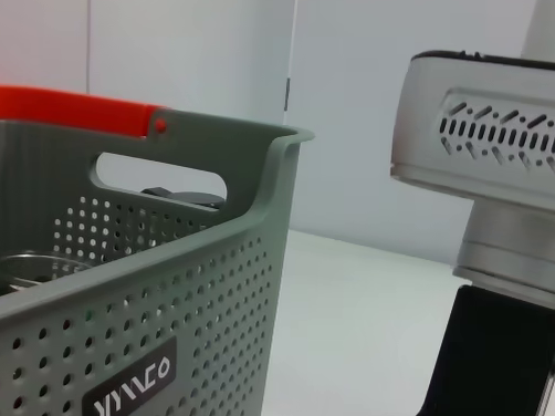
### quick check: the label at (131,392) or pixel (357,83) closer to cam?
the label at (131,392)

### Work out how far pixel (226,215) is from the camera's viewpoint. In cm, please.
about 44.5 centimeters

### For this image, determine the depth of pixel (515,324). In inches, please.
about 8.8 inches

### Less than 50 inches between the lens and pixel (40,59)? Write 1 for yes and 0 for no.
1

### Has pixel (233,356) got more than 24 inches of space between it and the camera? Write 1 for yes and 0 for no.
0

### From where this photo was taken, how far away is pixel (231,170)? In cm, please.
about 43.6 centimeters

